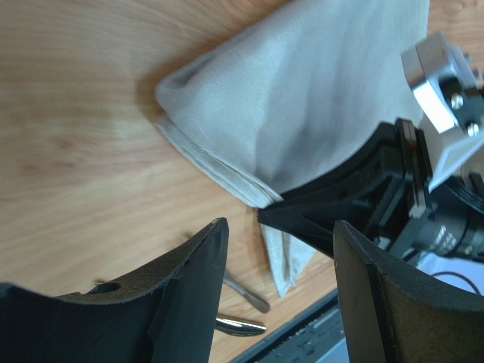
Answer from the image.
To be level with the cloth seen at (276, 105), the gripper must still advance 0.116 metres.
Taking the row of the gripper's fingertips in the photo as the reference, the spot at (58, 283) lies below it.
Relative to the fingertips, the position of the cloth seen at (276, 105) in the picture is higher.
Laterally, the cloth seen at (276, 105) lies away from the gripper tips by 0.005 metres left.
